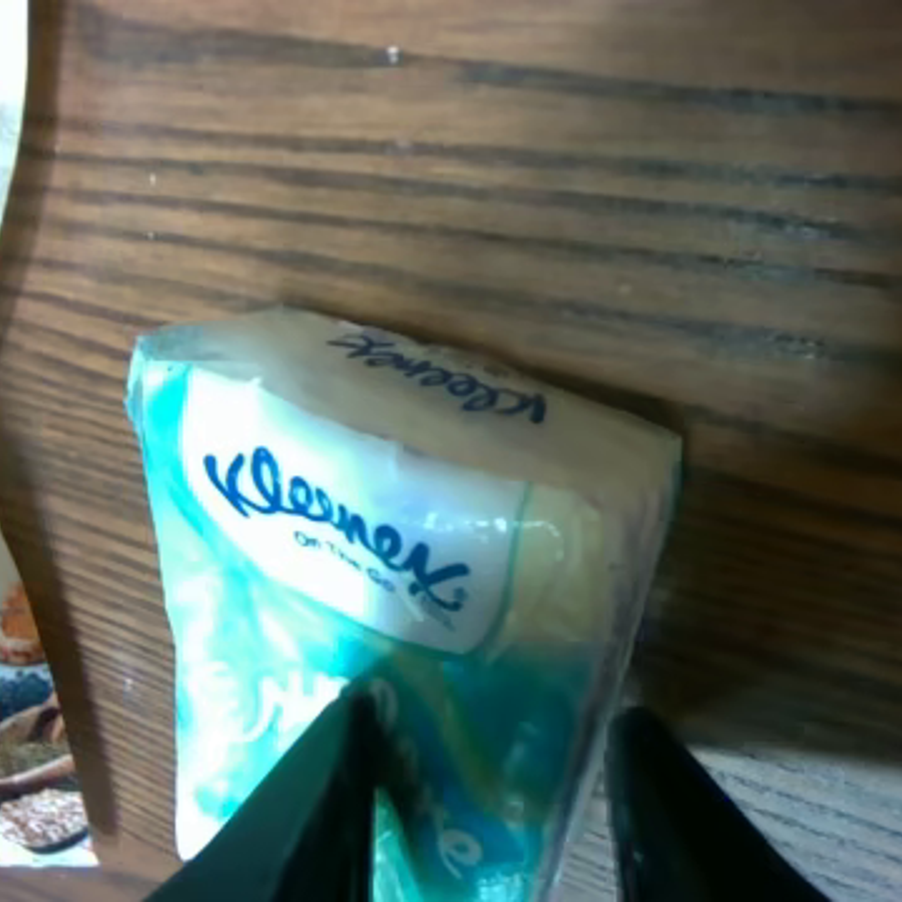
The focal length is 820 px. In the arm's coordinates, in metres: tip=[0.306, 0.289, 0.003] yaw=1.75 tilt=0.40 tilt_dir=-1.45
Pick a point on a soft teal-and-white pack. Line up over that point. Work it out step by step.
Soft teal-and-white pack: at (409, 504)
Spot straight below the gripper: (514, 744)
Gap right in the image ≈ -0.007 m
Gap up in the image ≈ 0.035 m
Image right, in the arm's axes = (cos(yaw), sin(yaw)) = (cos(1.75), sin(1.75)) = (-0.178, 0.984)
Image up, in the arm's axes = (-sin(yaw), cos(yaw)) = (-0.984, -0.178)
Move = gap right · image right + gap up · image up = -0.007 · (-0.178, 0.984) + 0.035 · (-0.984, -0.178) = (-0.033, -0.013) m
Goal = tip + move = (0.306, 0.289) + (-0.033, -0.013) = (0.273, 0.276) m
Length of the move = √((-0.033)² + (-0.013)²) = 0.035 m
Lined up before moving (within 0.02 m)? 0.035 ≥ 0.02, so no
